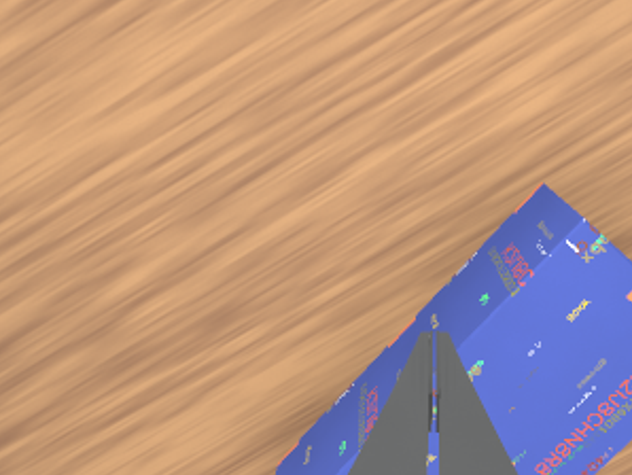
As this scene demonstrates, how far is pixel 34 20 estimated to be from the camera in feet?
0.56

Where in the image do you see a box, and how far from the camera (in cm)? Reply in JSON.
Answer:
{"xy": [529, 357], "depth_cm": 15.2}

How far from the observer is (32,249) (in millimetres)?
201

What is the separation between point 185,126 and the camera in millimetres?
179

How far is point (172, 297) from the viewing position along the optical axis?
0.20 metres

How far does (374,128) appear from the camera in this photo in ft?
0.56

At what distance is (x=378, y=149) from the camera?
0.570 feet

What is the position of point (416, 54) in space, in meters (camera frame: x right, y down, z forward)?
(0.034, -0.061, 0.160)

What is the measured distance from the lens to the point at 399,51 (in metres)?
0.16

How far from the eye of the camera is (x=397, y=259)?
18.8 cm
